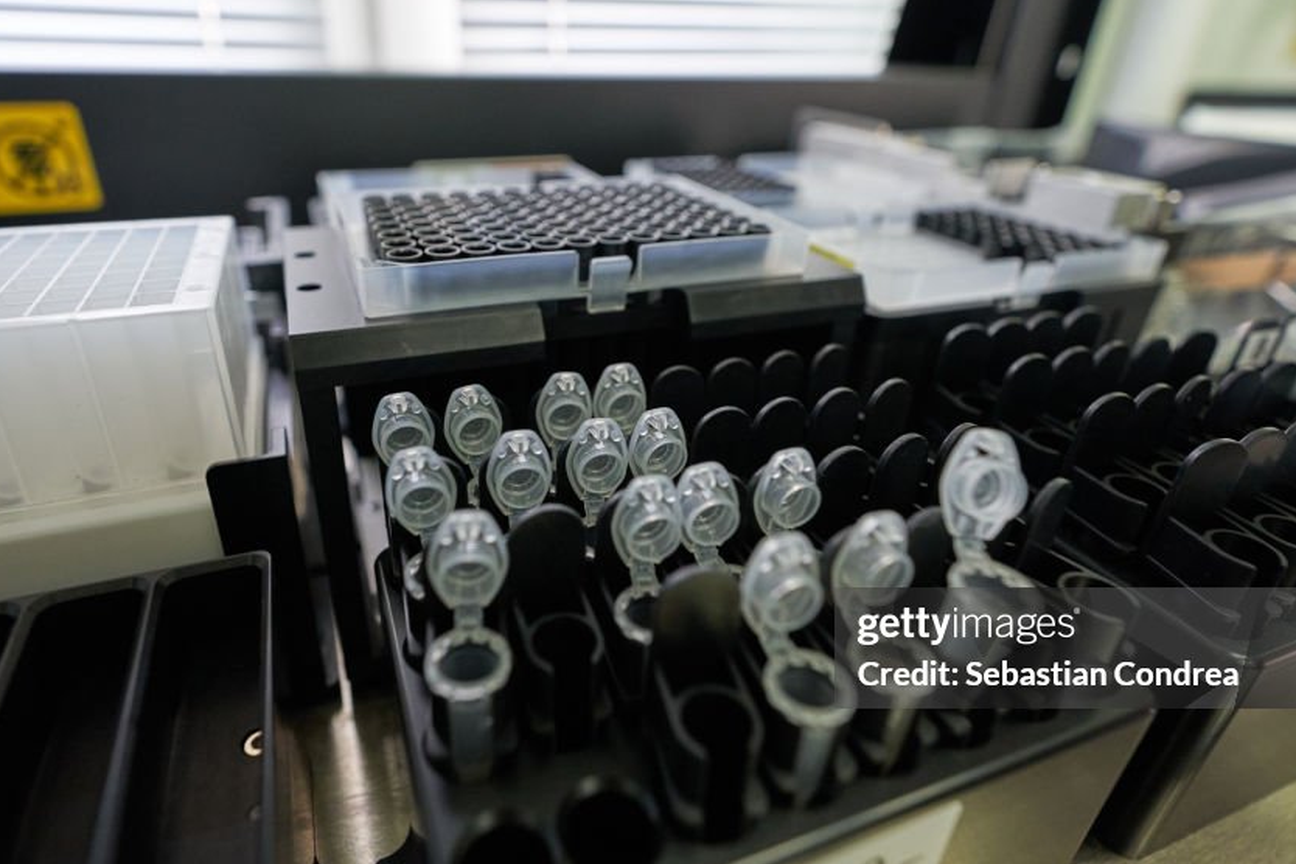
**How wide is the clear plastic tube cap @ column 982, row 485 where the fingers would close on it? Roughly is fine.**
12mm

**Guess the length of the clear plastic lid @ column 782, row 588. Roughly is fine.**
14mm

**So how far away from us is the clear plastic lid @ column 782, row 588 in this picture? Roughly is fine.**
104mm

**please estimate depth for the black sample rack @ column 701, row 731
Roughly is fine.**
109mm

